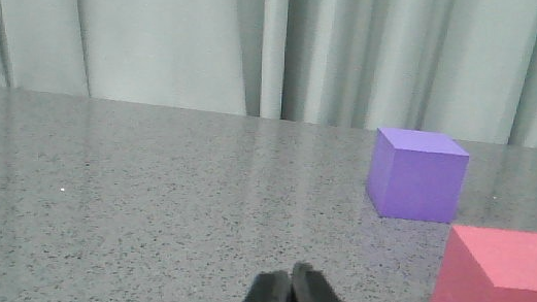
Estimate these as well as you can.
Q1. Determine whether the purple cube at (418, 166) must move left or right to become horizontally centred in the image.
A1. Left

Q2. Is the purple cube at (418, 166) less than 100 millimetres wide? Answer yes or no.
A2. Yes

